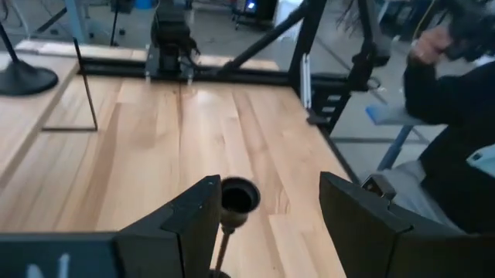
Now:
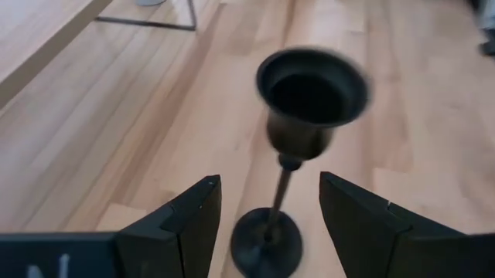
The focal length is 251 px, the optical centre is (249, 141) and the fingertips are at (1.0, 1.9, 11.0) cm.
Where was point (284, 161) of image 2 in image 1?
[225, 229]
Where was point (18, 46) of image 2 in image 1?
out of view
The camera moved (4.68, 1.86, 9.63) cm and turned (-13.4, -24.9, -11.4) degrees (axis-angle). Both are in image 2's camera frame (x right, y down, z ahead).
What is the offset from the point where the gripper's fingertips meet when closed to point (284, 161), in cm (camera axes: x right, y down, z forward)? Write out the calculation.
In image 1: (225, 229)
Lens distortion: small
Corrected for the turn = (225, 229) rotated by (13.4, 24.9, 11.4) degrees = (324, 173)
Parallax in x = 324 − 284 = 40 px
Pixels from centre = 324 − 249 = 75 px
Depth = (focal length × move right − pixels from centre × move ahead) ÷ parallax = (251 × 4.68 − 75 × 9.63) ÷ 40 = (1174.68 − 722.25) ÷ 40 = 452.43 ÷ 40 = 11.3 cm
Right of the camera = (x − centre x) × depth ÷ focal length = (284 − 249) × 11.3 ÷ 251 = 1.6 cm
Down from the camera = (y − centre y) × depth ÷ focal length = (161 − 141) × 11.3 ÷ 251 = 0.9 cm
Offset = (right, down, depth) − fingertips = (1.6, 0.9, 11.3) − (1.0, 1.9, 11.0) = (0.6, -1.0, 0.3) cm
Between the fingers? maybe
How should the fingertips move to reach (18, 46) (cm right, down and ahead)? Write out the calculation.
In image 1: out of view, so can't triangulate
Estimated depth ≈ 17.7 cm
Right of the camera ≈ -16.5 cm
Down from the camera ≈ -6.7 cm
Offset = (right, down, depth) − fingertips = (-16.5, -6.7, 17.7) − (1.0, 1.9, 11.0) = (-17.5, -8.6, 6.7) cm
Between the fingers? no
